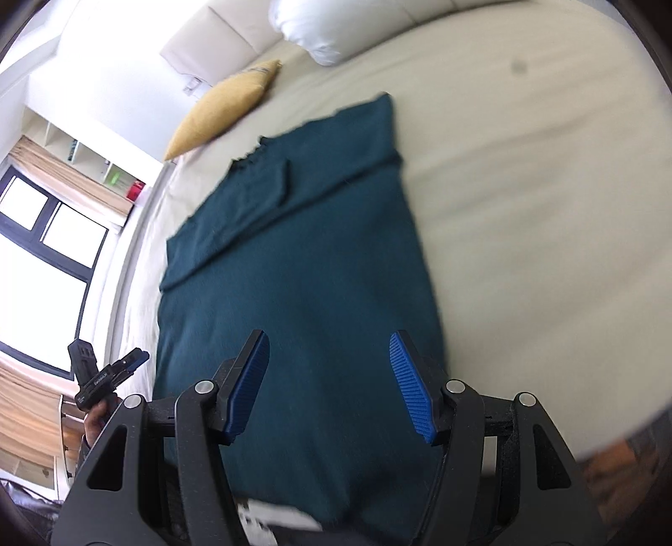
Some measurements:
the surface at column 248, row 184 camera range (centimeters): 39
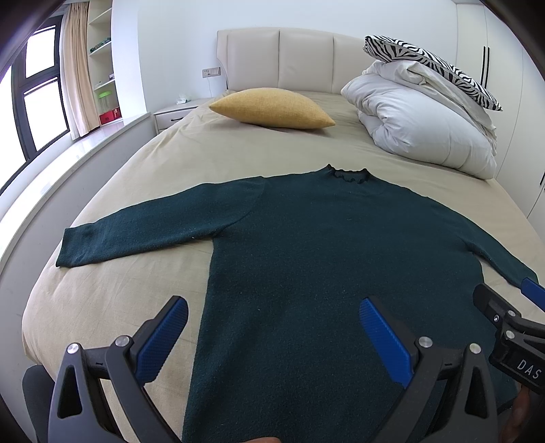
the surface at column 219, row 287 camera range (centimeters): 22
